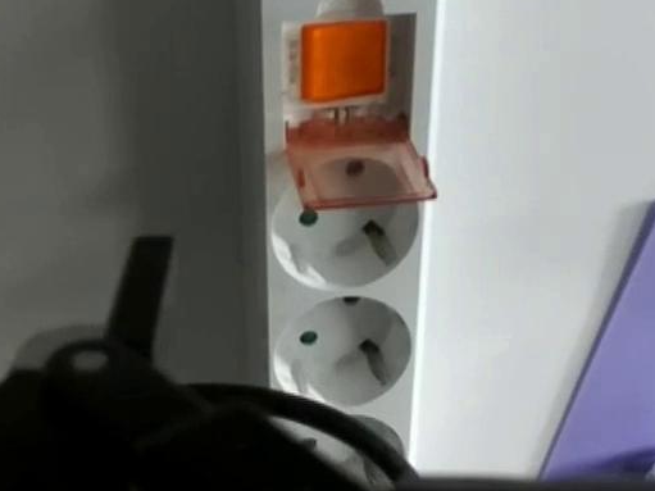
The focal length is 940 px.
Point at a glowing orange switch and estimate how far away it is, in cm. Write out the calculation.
Pixel: (340, 46)
Edge pixels: (300, 60), (386, 60)
Span in the image = 386 − 300 = 86 px
Actual span ≈ 2.2 cm
Distance = focal length × actual span ÷ span in the image = 940 × 2.2 ÷ 86 = 24.0 cm
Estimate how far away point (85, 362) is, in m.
0.11
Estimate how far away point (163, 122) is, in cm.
28.2
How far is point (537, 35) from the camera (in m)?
0.29
